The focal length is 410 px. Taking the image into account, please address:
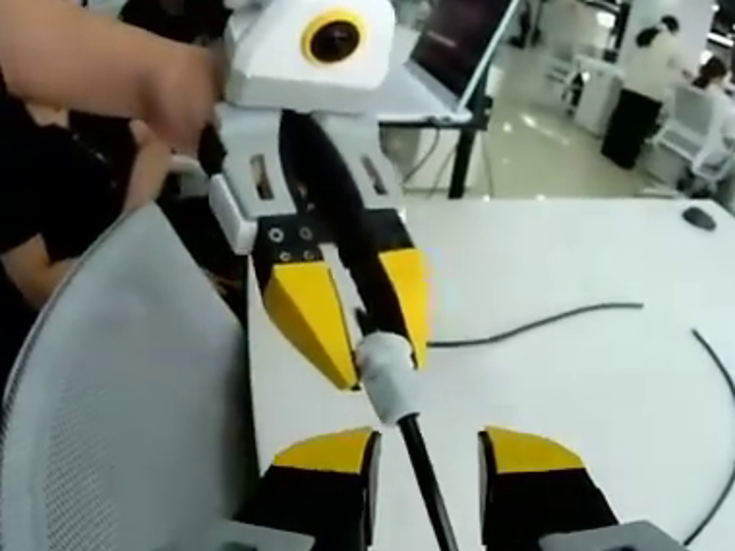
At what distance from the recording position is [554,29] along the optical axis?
14.303 feet

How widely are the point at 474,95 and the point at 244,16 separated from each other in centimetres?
61.9

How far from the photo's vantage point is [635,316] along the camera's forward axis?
475 mm

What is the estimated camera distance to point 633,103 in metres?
2.747

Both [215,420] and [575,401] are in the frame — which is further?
[575,401]

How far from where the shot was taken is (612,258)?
578mm

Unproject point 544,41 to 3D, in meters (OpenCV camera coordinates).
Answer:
(2.340, -3.138, 4.479)

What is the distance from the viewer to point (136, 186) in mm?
670

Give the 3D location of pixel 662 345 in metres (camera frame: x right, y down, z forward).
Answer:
(0.381, 0.103, 0.431)

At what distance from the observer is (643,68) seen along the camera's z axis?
2.554m

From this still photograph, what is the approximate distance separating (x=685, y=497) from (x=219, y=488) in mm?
428

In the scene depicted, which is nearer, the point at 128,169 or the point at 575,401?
the point at 575,401

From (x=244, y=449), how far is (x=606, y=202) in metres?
0.790

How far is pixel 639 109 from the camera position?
271.1cm

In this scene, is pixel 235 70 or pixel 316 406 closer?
pixel 235 70

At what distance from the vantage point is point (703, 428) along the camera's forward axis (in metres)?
0.327

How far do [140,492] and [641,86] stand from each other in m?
3.849

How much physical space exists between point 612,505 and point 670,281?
43.7cm

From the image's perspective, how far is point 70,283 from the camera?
22.9 centimetres

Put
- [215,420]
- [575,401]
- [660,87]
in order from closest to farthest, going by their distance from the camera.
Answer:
[215,420], [575,401], [660,87]

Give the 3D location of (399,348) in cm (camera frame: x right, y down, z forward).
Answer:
(1.1, 2.7, 14.6)

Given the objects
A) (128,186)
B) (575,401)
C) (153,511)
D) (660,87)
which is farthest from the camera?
(660,87)

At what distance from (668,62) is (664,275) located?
3.194 metres
